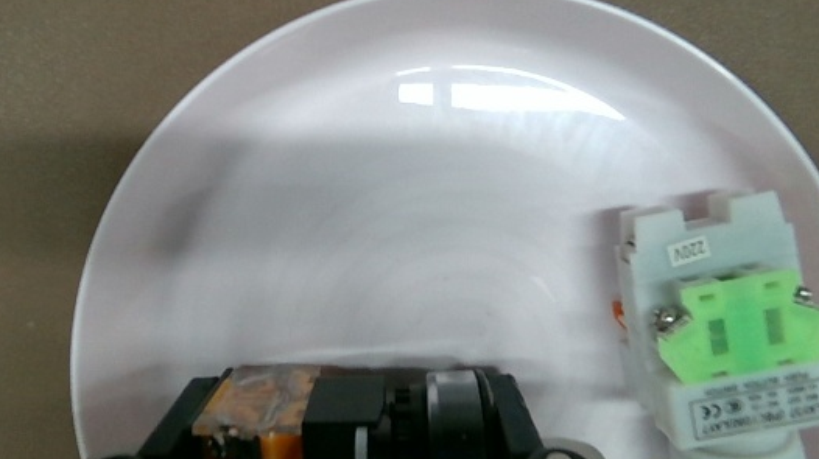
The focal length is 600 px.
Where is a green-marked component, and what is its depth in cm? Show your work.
Location: (749, 324)
Endpoints: (737, 277), (754, 370)
Apparent size = √((754 - 737)² + (370 - 277)²) = 95 px
True size ≈ 2.0 cm
Distance from the camera = focal length · true size / apparent size = 600 · 2.0 / 95 = 12.6 cm
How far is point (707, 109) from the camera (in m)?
0.139
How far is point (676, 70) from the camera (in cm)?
13.6
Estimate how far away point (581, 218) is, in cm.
15.2
